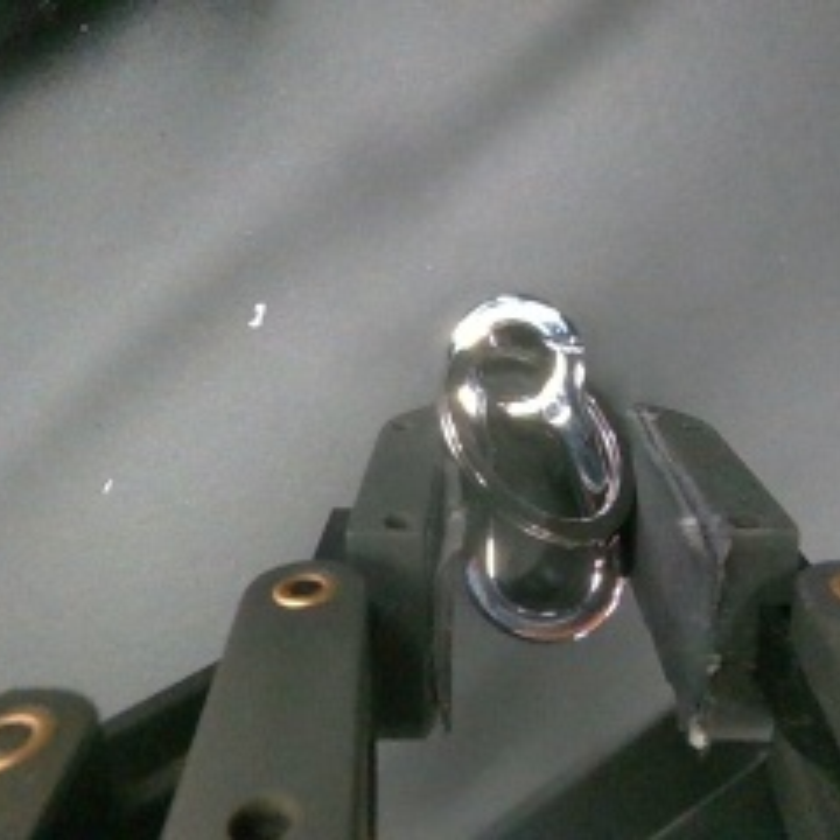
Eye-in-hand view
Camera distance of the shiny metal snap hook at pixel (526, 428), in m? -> 0.091 metres.
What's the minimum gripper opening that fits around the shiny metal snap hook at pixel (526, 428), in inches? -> 0.7 inches.
